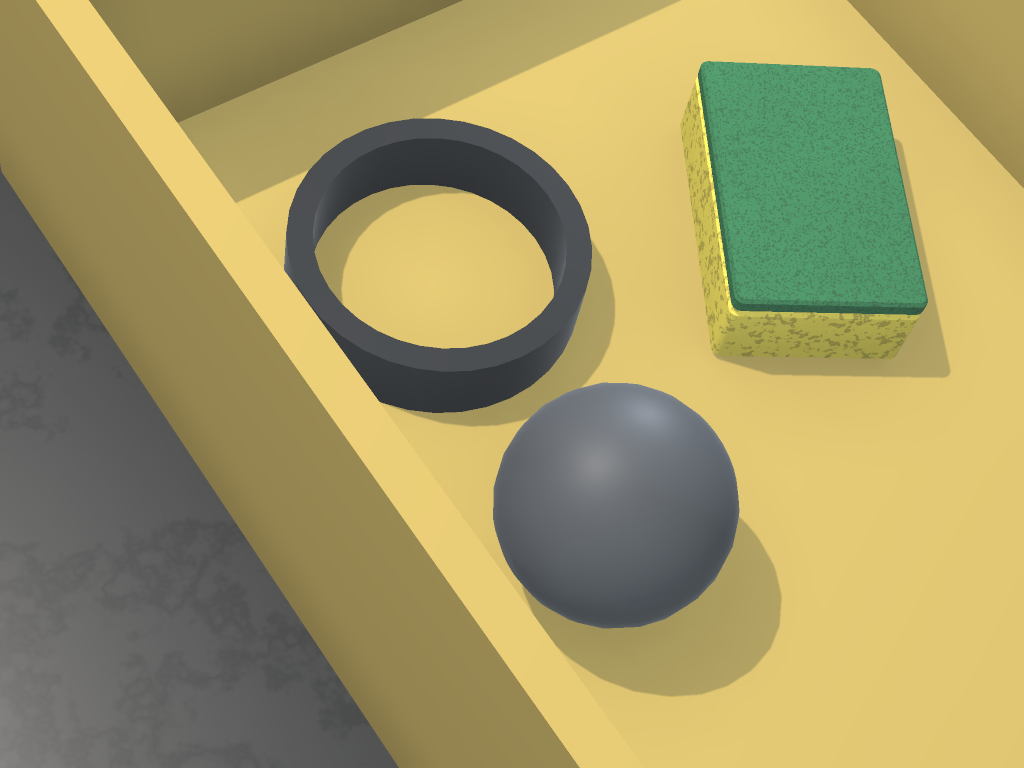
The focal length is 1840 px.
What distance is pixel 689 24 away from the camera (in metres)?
0.638

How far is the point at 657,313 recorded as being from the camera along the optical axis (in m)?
0.574

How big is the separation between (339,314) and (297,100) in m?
0.101

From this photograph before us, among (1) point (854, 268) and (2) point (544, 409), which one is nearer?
(2) point (544, 409)

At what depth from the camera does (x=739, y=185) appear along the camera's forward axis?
22.16 inches

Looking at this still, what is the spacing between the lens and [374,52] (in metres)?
0.612

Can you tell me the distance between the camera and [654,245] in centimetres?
58.7

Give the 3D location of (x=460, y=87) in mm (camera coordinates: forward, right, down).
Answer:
(609, -17, -98)

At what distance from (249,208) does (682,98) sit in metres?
0.153

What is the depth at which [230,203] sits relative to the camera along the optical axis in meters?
0.431

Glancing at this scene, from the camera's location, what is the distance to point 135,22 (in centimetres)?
53.4

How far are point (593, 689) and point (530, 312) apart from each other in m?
0.123

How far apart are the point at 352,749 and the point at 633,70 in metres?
0.257

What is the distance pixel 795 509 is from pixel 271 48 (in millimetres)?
219

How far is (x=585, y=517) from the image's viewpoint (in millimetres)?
468

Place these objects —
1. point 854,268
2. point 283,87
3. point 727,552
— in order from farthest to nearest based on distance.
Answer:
point 283,87 > point 854,268 > point 727,552

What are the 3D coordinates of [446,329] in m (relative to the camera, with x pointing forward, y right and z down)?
(0.560, -0.020, -0.017)

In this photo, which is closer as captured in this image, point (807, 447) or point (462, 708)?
point (462, 708)

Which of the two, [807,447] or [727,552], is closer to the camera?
[727,552]

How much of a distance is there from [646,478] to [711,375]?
4.10 inches

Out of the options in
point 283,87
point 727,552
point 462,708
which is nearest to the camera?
point 462,708

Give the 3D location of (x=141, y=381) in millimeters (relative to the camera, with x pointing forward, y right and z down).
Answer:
(540, -109, -1)

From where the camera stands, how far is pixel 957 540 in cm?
54.8
